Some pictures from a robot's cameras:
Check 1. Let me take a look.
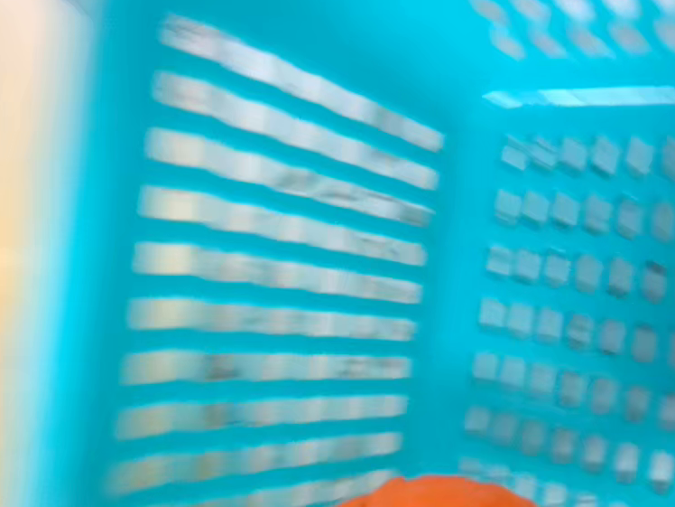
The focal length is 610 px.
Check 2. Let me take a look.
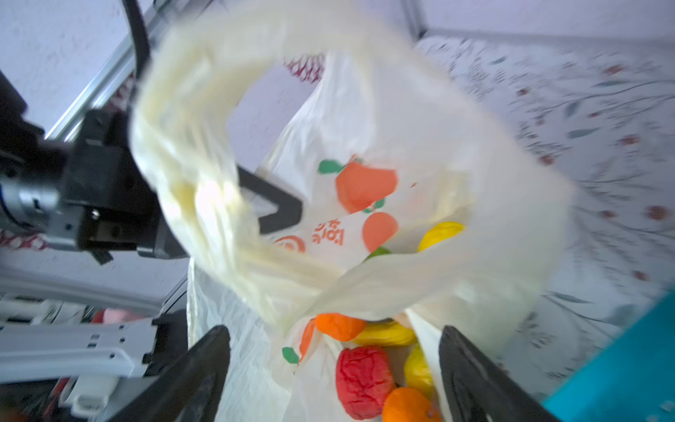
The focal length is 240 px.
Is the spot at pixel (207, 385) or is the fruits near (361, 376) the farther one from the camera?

The fruits near (361, 376).

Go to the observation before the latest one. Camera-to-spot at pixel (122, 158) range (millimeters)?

126 millimeters.

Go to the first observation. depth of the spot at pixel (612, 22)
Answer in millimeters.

140 millimeters.

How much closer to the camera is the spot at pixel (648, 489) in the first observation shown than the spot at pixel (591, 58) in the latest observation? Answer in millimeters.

198 millimeters.

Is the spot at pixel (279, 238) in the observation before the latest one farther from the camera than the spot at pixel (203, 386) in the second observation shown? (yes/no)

Yes.

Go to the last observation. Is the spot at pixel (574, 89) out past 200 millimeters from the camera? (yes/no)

Yes.

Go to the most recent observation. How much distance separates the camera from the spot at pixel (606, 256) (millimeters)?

243 millimeters.

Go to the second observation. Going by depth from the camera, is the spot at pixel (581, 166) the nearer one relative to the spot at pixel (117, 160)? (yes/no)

No.

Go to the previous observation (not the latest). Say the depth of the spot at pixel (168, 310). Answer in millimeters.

132 millimeters.

